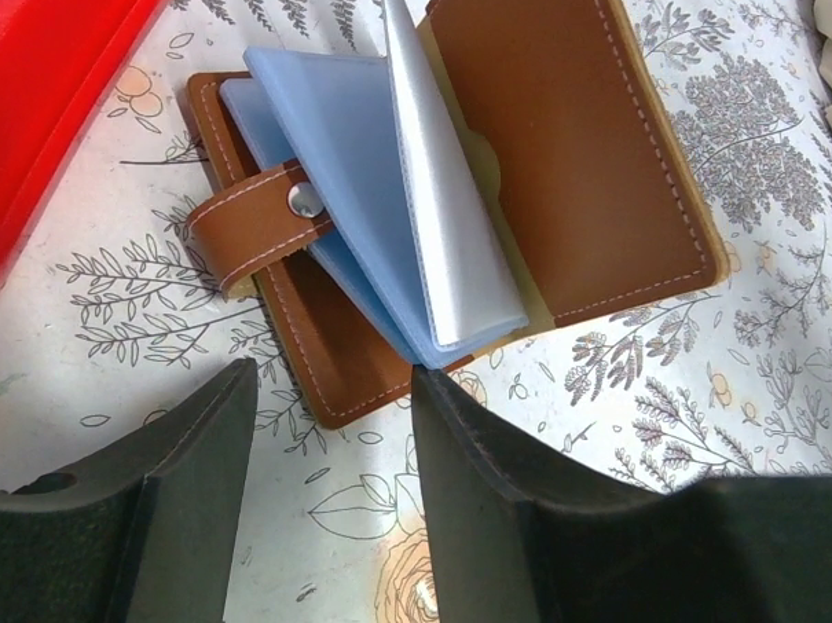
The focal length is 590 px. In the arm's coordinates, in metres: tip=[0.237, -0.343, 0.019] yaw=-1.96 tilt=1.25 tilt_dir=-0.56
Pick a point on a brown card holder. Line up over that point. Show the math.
Brown card holder: at (609, 241)
Where the gripper would land: (326, 377)
Gap right in the picture ≈ 0.041 m
Gap up in the picture ≈ 0.023 m
Picture right, in the arm's axes = (cos(yaw), sin(yaw)) = (cos(-1.96), sin(-1.96)) = (-0.379, -0.925)
Picture up, in the arm's axes = (-sin(yaw), cos(yaw)) = (0.925, -0.379)
Move = gap right × picture right + gap up × picture up = 0.041 × (-0.379, -0.925) + 0.023 × (0.925, -0.379) = (0.006, -0.047) m
New position = tip + move = (0.237, -0.343) + (0.006, -0.047) = (0.243, -0.390) m
Distance to move = √(0.006² + (-0.047)²) = 0.047 m
Already lined up (within 0.02 m)? 0.047 ≥ 0.02, so no
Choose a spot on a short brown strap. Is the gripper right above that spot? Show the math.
Short brown strap: at (245, 224)
Where the gripper would land: (326, 377)
Gap right in the picture ≈ -0.028 m
Gap up in the picture ≈ 0.032 m
Picture right, in the arm's axes = (cos(yaw), sin(yaw)) = (cos(-1.96), sin(-1.96)) = (-0.379, -0.925)
Picture up, in the arm's axes = (-sin(yaw), cos(yaw)) = (0.925, -0.379)
Move = gap right × picture right + gap up × picture up = -0.028 × (-0.379, -0.925) + 0.032 × (0.925, -0.379) = (0.040, 0.014) m
New position = tip + move = (0.237, -0.343) + (0.040, 0.014) = (0.277, -0.329) m
Distance to move = √(0.040² + 0.014²) = 0.042 m
Lined up (within 0.02 m)? 0.042 ≥ 0.02, so no
